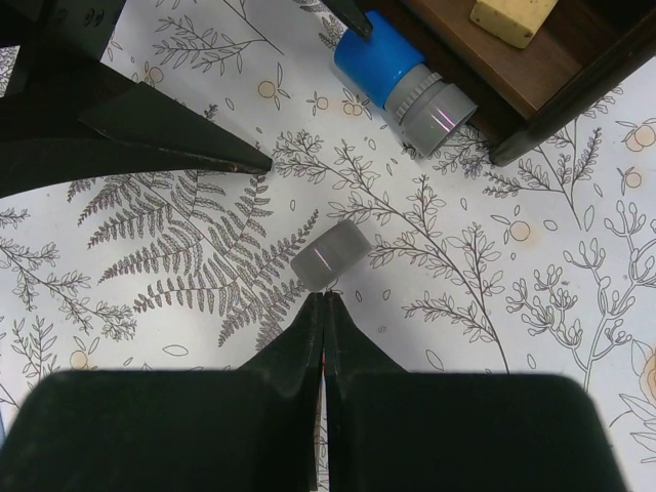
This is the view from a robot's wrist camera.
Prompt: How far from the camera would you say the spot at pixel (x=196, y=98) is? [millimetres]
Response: 194 millimeters.

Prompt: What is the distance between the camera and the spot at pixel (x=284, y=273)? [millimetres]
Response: 189 millimeters.

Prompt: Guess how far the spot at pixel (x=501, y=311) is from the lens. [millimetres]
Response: 181 millimeters.

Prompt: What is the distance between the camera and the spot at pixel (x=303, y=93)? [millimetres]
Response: 190 millimeters.

